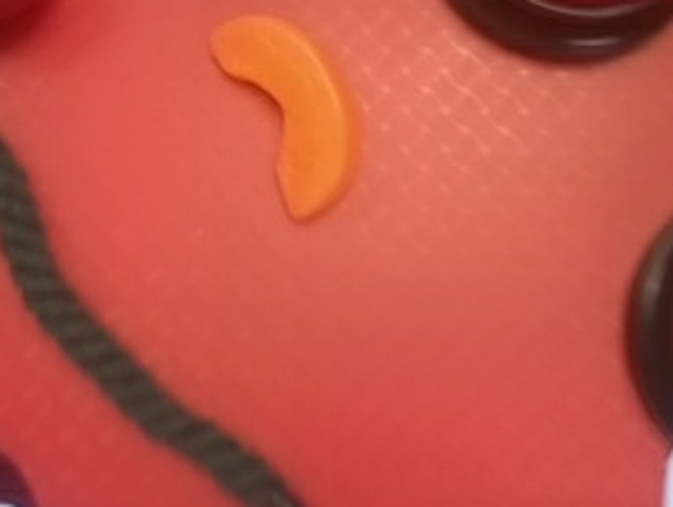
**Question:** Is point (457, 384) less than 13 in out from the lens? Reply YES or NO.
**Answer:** YES

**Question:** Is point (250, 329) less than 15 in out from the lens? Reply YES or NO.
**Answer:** YES

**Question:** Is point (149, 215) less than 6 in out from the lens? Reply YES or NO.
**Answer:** NO

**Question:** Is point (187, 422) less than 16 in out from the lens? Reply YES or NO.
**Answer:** YES

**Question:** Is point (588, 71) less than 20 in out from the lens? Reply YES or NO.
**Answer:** YES

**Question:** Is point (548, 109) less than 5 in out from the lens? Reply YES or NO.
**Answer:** NO

